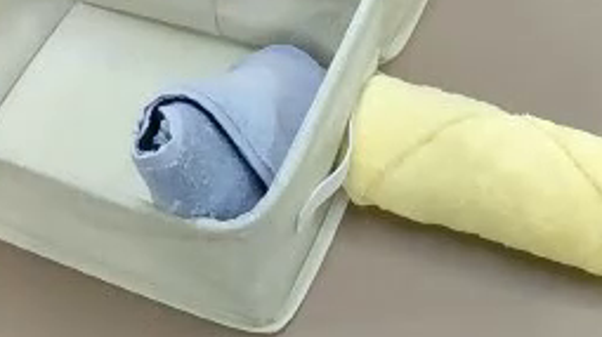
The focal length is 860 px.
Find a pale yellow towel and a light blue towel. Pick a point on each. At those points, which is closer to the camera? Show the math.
Pale yellow towel: pixel (598, 206), depth ≈ 47.9 cm
Light blue towel: pixel (216, 137), depth ≈ 41.5 cm
Comparison: 41.5 < 47.9
Closer: light blue towel
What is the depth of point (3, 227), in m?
0.56
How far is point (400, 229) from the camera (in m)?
0.56
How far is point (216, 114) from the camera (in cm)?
42.1
